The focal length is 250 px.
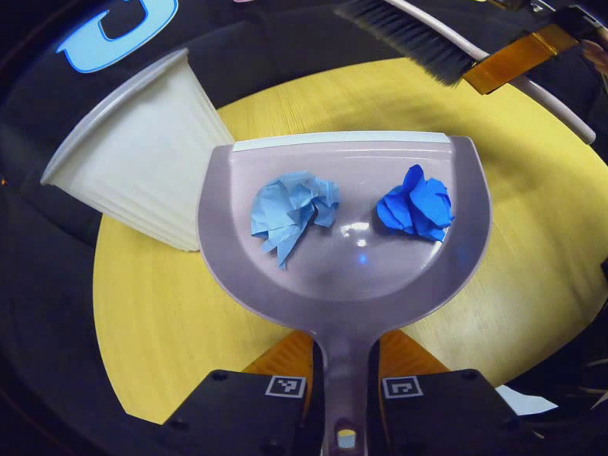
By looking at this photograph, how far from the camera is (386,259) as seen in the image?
5.62 inches

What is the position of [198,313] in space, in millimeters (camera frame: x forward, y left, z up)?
(276, 135, -118)

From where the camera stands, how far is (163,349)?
10.66 inches

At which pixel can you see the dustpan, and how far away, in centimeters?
(345, 276), 14.5 centimeters

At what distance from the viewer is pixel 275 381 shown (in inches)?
2.90

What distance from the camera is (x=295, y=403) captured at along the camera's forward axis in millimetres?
61

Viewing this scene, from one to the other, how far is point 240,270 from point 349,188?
0.287ft

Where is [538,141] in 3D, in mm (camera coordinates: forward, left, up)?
(226, -343, 158)

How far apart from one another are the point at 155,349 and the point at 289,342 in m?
0.303

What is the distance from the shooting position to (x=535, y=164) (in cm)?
21.6

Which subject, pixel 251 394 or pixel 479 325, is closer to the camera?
pixel 251 394

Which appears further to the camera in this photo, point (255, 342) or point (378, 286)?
point (255, 342)

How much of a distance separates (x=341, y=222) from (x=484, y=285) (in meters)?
0.170

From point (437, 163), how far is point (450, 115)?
0.240 metres

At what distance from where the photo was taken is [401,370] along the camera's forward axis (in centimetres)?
7.9

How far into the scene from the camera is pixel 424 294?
12.1 centimetres

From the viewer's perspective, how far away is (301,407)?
0.194ft
